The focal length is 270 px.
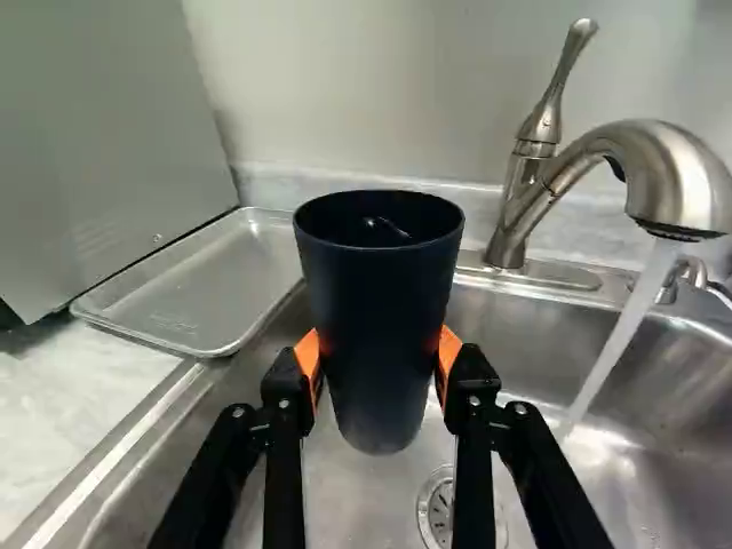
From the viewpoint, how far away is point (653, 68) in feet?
1.024

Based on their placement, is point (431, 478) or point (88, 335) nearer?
point (88, 335)

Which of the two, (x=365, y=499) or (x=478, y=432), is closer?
(x=478, y=432)

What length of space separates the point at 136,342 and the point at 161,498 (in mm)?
161

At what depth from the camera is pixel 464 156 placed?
0.429 metres

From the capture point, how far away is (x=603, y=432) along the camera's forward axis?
1.296 feet

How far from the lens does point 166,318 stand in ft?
1.060

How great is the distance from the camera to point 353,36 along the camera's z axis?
1.252 ft

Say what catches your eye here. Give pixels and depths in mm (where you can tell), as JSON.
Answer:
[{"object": "metal tray", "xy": [211, 292], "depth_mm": 365}, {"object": "dark cup", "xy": [376, 332]}, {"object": "sink", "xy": [361, 498], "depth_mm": 352}, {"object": "faucet", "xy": [668, 172], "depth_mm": 142}]

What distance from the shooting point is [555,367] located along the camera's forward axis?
1.316ft

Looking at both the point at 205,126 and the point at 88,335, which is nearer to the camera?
the point at 88,335

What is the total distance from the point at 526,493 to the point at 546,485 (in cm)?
1.5

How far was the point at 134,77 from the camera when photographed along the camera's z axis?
31.9cm

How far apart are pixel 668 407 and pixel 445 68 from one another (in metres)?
0.539

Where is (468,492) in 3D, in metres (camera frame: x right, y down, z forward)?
(0.030, 0.068, 0.089)

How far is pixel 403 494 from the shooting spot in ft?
1.178

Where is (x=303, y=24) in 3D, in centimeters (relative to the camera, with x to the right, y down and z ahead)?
(-10.5, -38.1, 39.0)

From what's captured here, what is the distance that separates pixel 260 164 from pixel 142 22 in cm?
23.7
